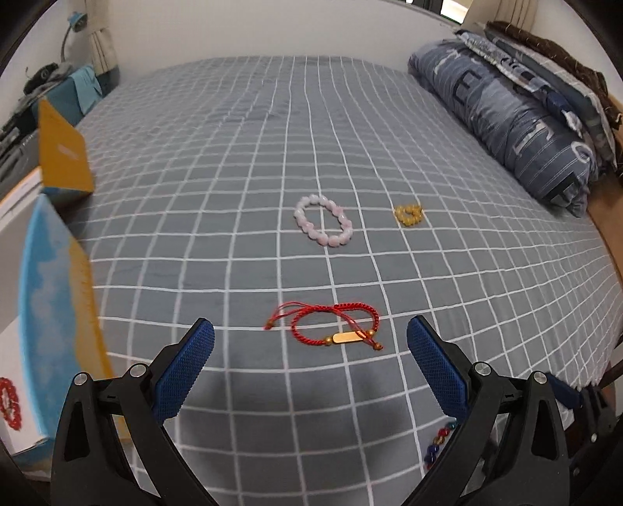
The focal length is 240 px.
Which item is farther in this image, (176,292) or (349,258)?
(349,258)

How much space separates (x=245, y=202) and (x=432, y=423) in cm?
32.0

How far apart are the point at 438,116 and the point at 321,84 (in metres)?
0.424

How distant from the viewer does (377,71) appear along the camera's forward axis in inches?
29.99

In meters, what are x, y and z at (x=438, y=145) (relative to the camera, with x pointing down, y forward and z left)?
(-0.280, 0.498, -0.325)

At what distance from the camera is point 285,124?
0.461 m

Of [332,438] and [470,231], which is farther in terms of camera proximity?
[470,231]

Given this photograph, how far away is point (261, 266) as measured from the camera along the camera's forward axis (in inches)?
9.31

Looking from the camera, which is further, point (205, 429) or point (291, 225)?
point (291, 225)

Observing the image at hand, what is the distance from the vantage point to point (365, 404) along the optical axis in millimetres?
168

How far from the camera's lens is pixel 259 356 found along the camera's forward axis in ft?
0.609

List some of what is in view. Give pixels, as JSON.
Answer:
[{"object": "folded blue patterned duvet", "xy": [518, 117]}, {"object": "red cord bracelet", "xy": [335, 329]}, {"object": "open white box", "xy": [23, 311]}, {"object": "red bead bracelet", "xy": [9, 403]}, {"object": "pink bead bracelet", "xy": [323, 220]}]

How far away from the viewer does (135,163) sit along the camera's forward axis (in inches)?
13.66

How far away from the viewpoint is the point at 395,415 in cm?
16.1

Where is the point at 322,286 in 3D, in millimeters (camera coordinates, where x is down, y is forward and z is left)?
(29, 228, -12)

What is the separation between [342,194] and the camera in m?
0.320

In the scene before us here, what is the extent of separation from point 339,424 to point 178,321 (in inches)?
6.55

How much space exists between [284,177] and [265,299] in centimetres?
19.5
